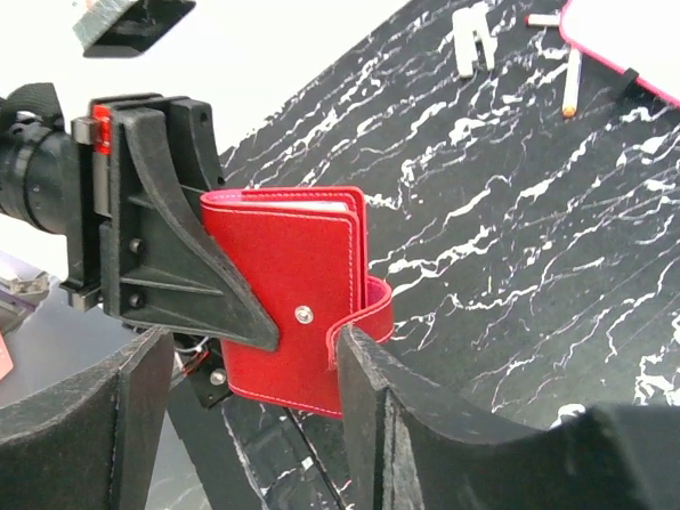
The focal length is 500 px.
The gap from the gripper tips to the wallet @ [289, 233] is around three inches.
